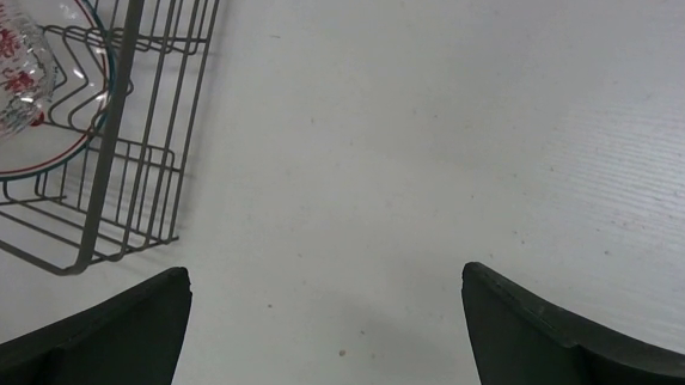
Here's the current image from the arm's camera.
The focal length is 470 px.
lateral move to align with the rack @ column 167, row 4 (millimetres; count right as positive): -155
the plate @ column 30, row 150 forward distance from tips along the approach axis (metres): 0.24
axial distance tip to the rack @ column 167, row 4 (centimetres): 35
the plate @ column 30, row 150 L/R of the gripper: left
